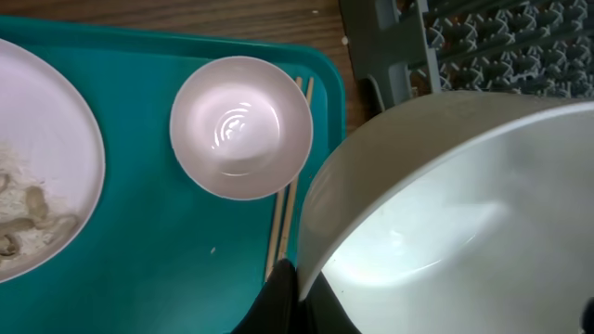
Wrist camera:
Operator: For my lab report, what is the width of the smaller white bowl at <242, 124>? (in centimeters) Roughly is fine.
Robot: 12 cm
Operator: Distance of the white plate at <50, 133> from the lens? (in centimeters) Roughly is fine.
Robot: 24 cm
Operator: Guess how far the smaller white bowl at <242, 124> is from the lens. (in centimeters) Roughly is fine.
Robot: 29 cm
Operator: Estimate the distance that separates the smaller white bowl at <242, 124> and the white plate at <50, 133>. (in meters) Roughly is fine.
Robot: 0.16 m
